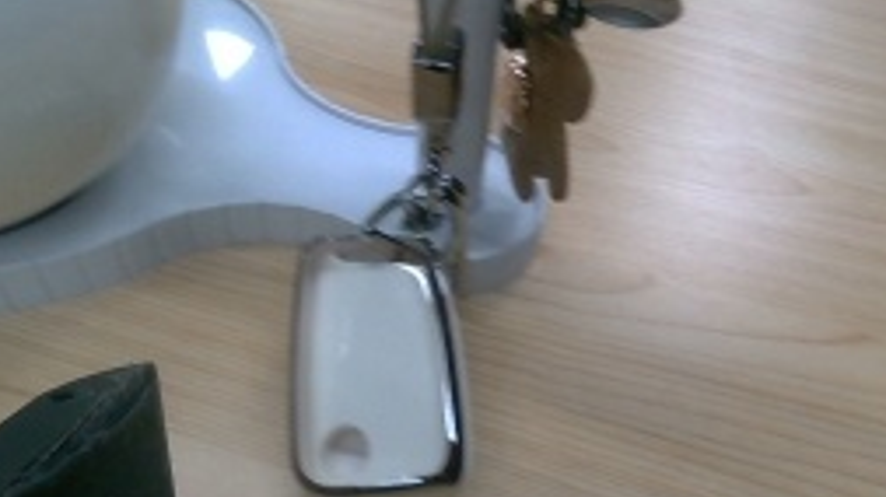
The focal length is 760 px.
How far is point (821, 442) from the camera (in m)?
0.20
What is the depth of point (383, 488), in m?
0.16
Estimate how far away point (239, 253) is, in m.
0.22
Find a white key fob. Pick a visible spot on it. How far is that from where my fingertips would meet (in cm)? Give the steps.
Where the fingertips would meet: pixel (542, 390), depth ≈ 11.2 cm
White key fob: pixel (376, 369), depth ≈ 17.4 cm
Forward = object depth - fingertip depth = 17.4 - 11.2 = 6.2 cm
Right of the fingertips ≈ -3.3 cm
Down from the fingertips ≈ -0.1 cm
Distance = √(forward² + right² + down²) = √(6.2² + (-3.3)² + (-0.1)²) = 7.0 cm
